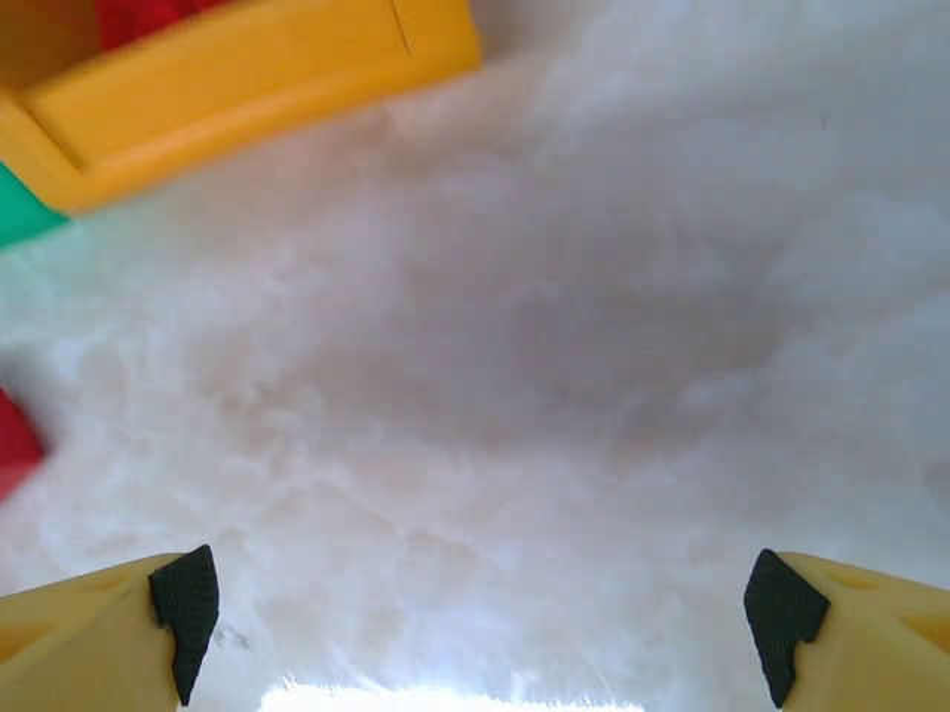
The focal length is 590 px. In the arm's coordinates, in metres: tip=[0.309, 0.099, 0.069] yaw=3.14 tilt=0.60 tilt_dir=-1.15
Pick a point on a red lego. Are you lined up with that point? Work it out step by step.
Red lego: at (21, 451)
Spot straight below the gripper: (539, 518)
Offset right in the image ~ -0.162 m
Offset up in the image ~ 0.015 m
Image right, in the arm's axes = (cos(yaw), sin(yaw)) = (cos(3.14), sin(3.14)) = (-1.000, 0.002)
Image up, in the arm's axes = (-sin(yaw), cos(yaw)) = (-0.002, -1.000)
Move = offset right * image right + offset up * image up = -0.162 * (-1.000, 0.002) + 0.015 * (-0.002, -1.000) = (0.162, -0.015) m
New position = tip + move = (0.309, 0.099) + (0.162, -0.015) = (0.471, 0.084) m
Length of the move = sqrt(0.162**2 + (-0.015)**2) = 0.163 m
Lined up (within 0.02 m)? 0.163 >= 0.02, so no
